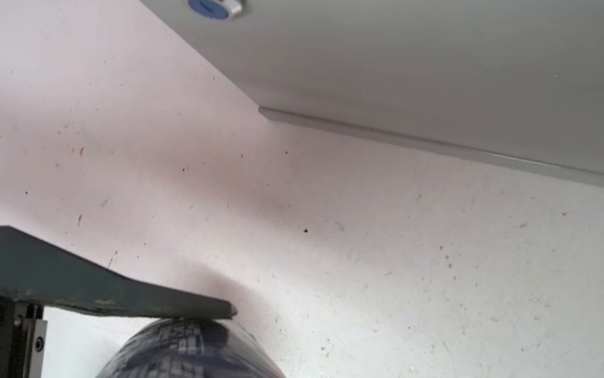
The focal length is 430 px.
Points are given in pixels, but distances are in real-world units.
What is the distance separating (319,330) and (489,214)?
125mm

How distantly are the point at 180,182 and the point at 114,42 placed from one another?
0.507 ft

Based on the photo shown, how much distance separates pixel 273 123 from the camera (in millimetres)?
339

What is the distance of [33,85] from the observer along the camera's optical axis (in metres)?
0.42

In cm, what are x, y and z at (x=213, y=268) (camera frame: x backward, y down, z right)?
(-33.5, 6.1, -7.3)

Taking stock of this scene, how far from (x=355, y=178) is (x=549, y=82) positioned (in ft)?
0.50

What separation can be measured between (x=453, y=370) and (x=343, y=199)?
122 mm

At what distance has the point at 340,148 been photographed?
32.2 centimetres

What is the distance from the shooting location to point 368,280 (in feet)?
1.00

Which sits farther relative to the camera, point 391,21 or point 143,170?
point 143,170

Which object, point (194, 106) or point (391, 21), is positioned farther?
point (194, 106)

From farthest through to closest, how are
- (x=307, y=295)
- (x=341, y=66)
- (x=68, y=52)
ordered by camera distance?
(x=68, y=52), (x=307, y=295), (x=341, y=66)

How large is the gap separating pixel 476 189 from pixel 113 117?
11.91 inches

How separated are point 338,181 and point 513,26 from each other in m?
0.18

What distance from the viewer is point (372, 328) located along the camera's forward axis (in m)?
0.30

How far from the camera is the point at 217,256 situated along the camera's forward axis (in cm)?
33.6

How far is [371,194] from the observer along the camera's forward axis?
1.023ft

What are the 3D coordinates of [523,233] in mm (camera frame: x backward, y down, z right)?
(-286, 27, 123)

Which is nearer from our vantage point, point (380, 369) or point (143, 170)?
point (380, 369)

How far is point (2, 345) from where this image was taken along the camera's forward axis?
0.12 metres

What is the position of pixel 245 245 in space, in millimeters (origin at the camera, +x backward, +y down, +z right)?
(-331, 42, -46)

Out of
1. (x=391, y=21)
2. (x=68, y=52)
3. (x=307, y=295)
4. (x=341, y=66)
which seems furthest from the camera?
(x=68, y=52)

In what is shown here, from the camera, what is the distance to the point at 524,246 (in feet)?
0.94
